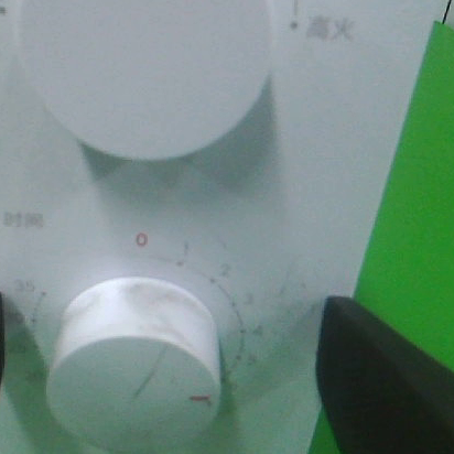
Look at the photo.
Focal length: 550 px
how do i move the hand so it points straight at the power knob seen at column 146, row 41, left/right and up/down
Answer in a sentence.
To line the gripper up with the power knob seen at column 146, row 41, it should move 0.004 meters to the left and 0.064 meters up.
